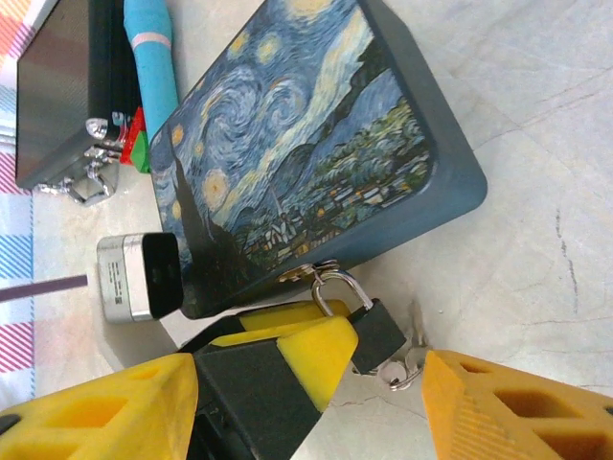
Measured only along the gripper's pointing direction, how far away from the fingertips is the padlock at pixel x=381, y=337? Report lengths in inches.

3 inches.

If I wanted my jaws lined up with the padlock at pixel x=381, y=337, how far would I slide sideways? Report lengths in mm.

Right by 38 millimetres.

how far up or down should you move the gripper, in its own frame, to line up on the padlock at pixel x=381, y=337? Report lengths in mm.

Down by 58 millimetres.

